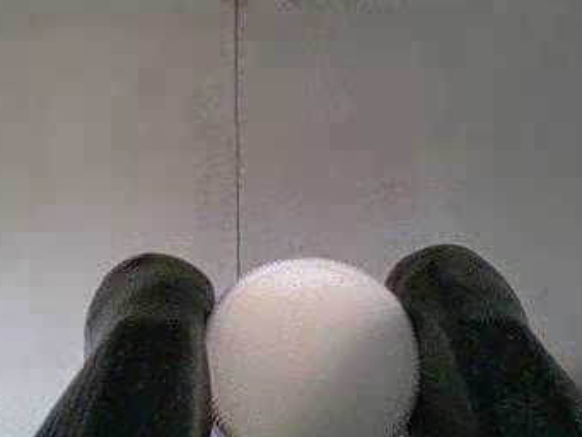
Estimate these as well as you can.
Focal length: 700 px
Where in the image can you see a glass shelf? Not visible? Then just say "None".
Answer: None
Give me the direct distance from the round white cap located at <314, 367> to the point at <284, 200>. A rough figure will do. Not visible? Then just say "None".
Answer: 57 cm
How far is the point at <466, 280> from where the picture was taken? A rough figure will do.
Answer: 9 cm
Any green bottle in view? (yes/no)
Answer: No
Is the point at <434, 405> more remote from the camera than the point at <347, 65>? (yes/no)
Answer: No
